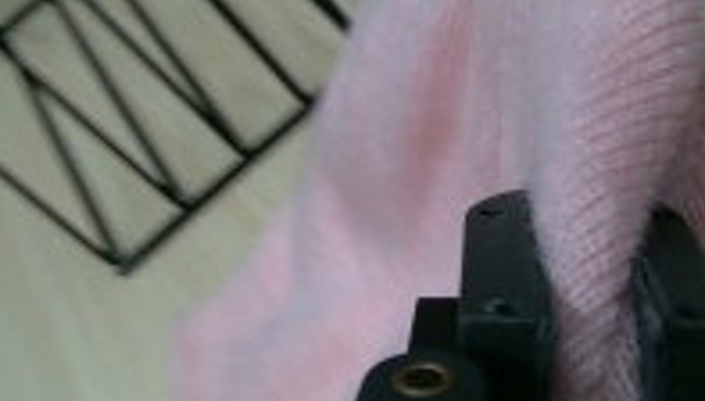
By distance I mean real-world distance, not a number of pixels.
The straight-line distance between the point at (x=84, y=84) and the point at (x=119, y=270) is 11 cm.
The straight-line distance between the point at (x=248, y=69) and the point at (x=280, y=5) is 3 cm.
The straight-line distance between the point at (x=69, y=273) and the point at (x=631, y=177) is 28 cm.
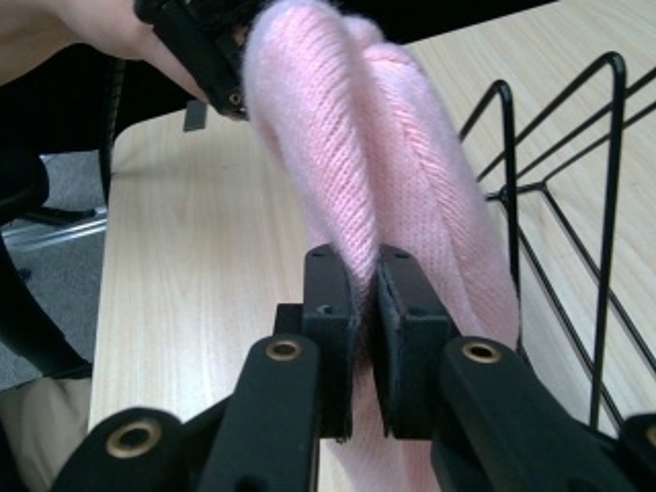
The straight-line distance between the point at (x=261, y=300) and the point at (x=495, y=117) is 24 cm.
The straight-line distance between the point at (x=240, y=191) and the point at (x=230, y=165) is 3 cm.
The straight-line distance between the point at (x=546, y=277) and the point at (x=78, y=433) is 38 cm.
